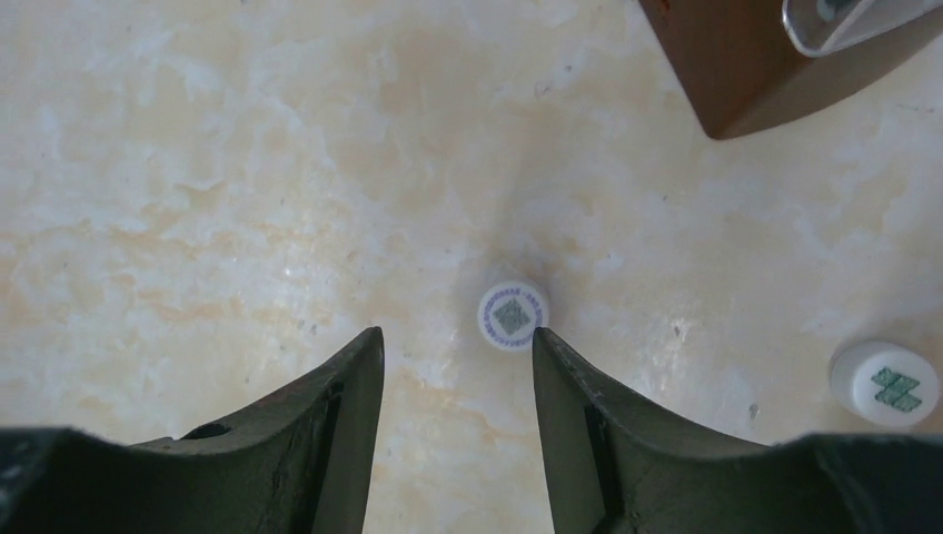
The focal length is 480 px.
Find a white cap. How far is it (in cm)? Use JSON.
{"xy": [885, 381], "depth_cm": 17.4}
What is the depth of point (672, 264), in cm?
19.6
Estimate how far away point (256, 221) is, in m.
0.227
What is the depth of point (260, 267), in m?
0.228
